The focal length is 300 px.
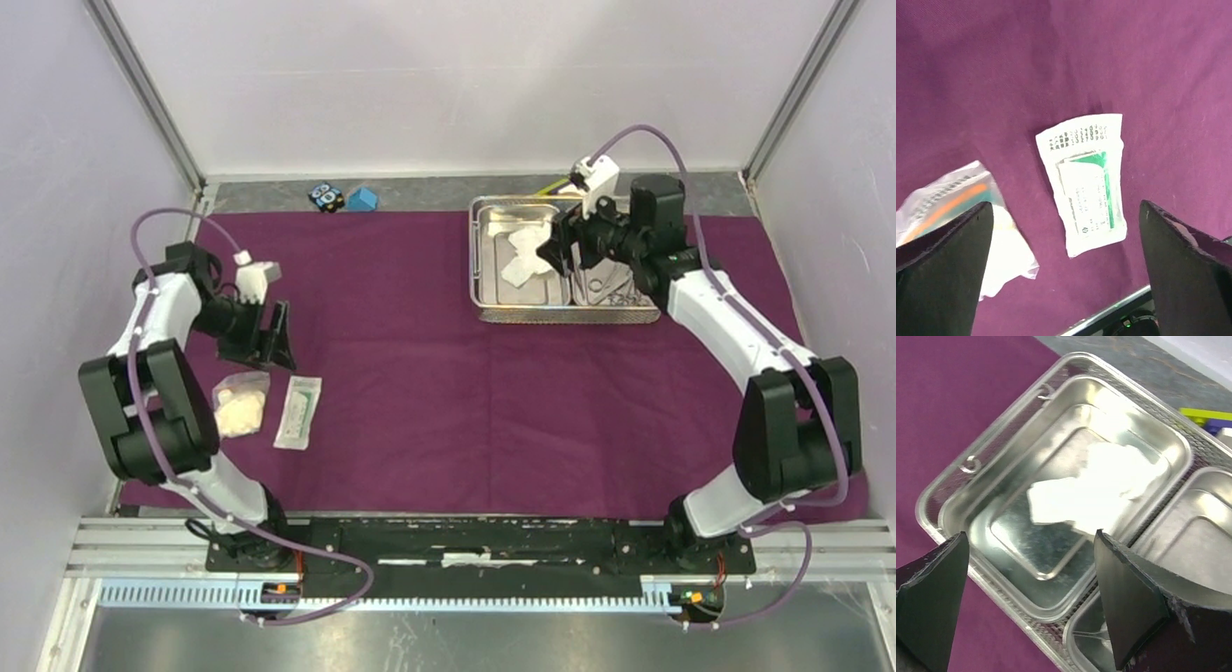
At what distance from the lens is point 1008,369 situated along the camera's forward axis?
40.0 cm

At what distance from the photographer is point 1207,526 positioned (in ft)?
1.13

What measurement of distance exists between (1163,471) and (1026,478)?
0.15 metres

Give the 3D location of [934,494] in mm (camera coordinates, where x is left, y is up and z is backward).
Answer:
(124, 9, -278)

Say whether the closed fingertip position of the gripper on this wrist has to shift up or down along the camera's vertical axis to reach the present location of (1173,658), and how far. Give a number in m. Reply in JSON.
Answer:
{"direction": "down", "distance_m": 0.017}

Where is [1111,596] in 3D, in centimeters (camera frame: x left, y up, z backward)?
(-1.8, -3.6, -11.8)

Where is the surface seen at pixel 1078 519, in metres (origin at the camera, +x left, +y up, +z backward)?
(-0.015, -0.017, -0.335)

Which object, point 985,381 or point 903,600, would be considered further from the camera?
point 985,381

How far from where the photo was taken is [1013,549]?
0.33 m

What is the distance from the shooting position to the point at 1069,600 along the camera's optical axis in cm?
28.0

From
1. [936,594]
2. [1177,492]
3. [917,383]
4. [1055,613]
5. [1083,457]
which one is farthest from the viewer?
[917,383]

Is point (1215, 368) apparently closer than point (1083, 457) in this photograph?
No

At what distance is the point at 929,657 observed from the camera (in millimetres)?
90

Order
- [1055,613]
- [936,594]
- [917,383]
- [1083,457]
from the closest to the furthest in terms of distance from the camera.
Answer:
[936,594] < [1055,613] < [1083,457] < [917,383]

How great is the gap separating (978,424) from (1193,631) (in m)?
0.36

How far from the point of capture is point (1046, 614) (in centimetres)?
27.2

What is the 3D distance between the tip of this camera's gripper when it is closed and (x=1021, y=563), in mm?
183

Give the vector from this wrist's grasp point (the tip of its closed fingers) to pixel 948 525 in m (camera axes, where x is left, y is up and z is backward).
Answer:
(0.099, -0.005, -0.144)

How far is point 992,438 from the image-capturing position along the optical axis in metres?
0.29

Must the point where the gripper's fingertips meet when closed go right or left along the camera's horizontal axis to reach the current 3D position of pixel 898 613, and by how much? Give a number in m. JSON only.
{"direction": "left", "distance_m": 0.023}

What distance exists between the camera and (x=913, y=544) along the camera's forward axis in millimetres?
328

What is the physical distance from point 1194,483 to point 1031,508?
0.17m

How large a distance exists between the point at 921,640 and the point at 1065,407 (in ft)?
1.06

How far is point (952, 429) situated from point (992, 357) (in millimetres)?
119

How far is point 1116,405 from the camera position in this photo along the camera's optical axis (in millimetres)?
346

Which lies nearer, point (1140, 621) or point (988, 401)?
point (1140, 621)

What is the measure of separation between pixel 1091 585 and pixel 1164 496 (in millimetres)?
110
